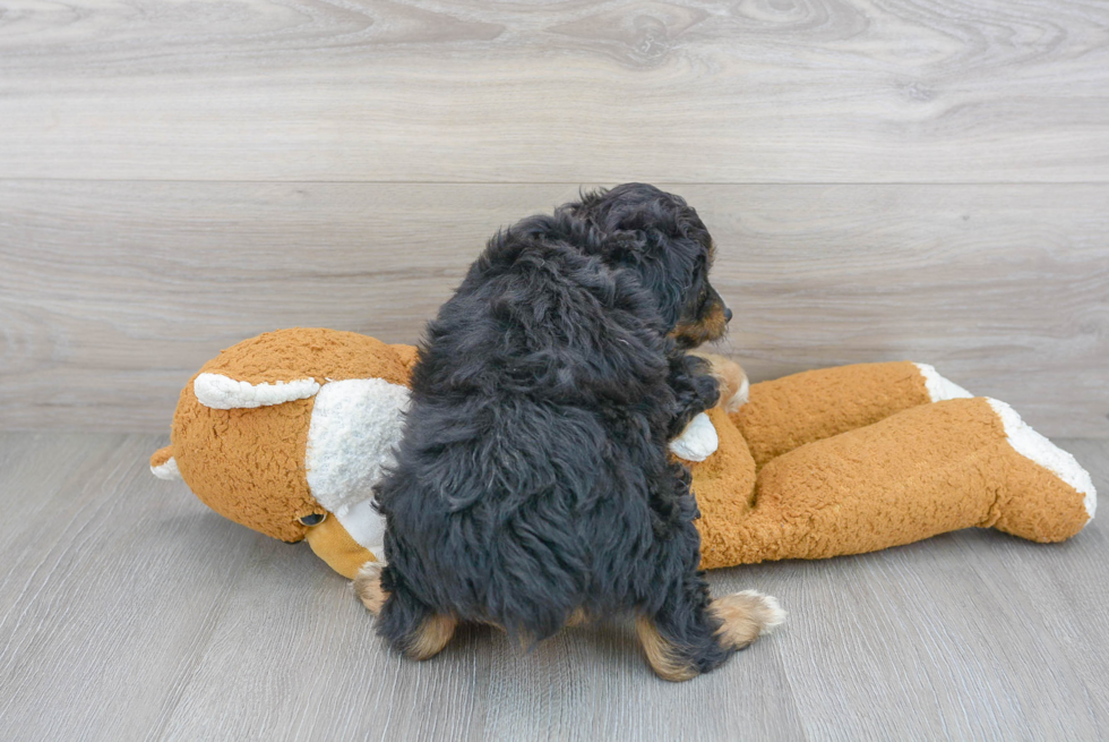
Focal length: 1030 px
Estimate the real-world distance between the plush dog toy at (741, 451) and the spot at (140, 637). -> Around 44.5cm
Estimate the camera's range to the black puppy at (564, 442). -> Around 60.0cm
Between the black puppy at (564, 442) and the spot at (42, 222), how far is it? -> Around 54.9cm
Of the spot at (140, 637) and the spot at (42, 222), which lies nearer to the camera? -> The spot at (140, 637)
How much depth separates the spot at (303, 373) from the spot at (662, 124)? -> Around 12.7cm
What's the distance from my viewpoint to the plush dog toy at (741, 451)? -> Around 77.2cm
